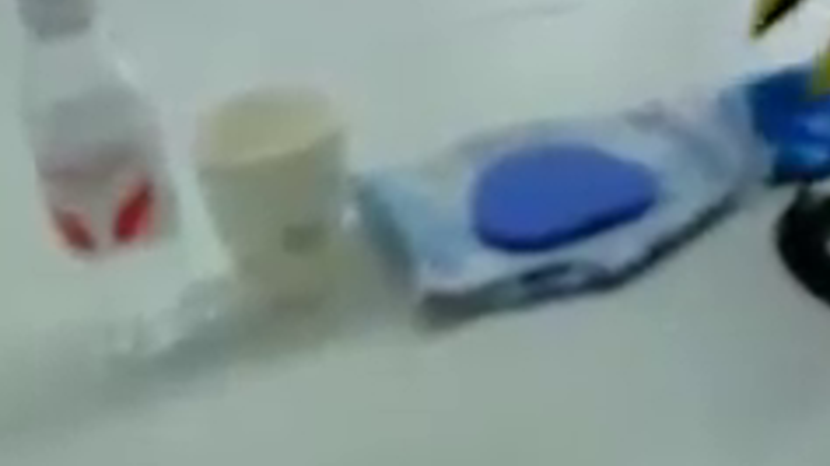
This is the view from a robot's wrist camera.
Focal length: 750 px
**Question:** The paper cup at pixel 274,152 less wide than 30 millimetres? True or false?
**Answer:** False.

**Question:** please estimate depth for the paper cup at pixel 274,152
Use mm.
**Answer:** Somewhere near 304 millimetres.

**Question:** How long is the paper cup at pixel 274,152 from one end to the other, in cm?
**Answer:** 10.1 centimetres end to end.

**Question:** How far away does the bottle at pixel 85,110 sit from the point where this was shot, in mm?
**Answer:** The depth is 263 millimetres.

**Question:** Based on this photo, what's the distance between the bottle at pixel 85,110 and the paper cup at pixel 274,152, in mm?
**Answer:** Roughly 80 millimetres in a straight line.

